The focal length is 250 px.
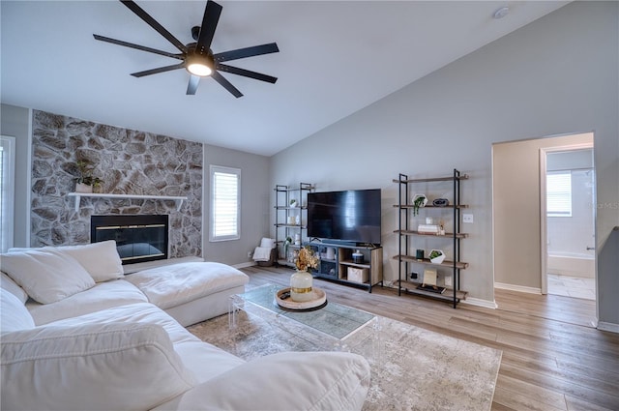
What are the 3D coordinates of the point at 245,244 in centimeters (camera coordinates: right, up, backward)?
(-143, -86, -566)

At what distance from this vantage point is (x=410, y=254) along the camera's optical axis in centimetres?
399

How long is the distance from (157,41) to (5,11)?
1.09 meters

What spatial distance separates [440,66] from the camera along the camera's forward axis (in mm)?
3695

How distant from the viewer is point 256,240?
5891 mm

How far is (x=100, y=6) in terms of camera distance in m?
2.17

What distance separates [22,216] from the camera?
3299 mm

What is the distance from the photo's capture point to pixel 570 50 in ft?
9.59

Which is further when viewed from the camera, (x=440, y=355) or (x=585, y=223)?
(x=585, y=223)

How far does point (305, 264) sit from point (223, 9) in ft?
8.05

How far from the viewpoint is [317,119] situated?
471 centimetres

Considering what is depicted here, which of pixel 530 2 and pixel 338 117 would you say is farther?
pixel 338 117

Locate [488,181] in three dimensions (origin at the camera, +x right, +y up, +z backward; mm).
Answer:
(2386, 322, -3373)

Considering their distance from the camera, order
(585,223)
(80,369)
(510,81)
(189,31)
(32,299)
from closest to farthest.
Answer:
(80,369) < (32,299) < (189,31) < (510,81) < (585,223)

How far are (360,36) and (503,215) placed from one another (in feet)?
11.8

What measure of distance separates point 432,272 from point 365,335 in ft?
6.84

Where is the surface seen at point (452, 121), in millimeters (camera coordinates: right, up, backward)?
(2060, 1215, -3662)

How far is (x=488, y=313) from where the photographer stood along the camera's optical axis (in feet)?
10.4

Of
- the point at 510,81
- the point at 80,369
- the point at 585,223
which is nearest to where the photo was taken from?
the point at 80,369

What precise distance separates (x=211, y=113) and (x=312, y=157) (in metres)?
2.10

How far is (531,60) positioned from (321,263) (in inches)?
161

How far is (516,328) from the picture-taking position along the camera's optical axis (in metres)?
2.78

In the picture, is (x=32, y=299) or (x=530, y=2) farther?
(x=530, y=2)
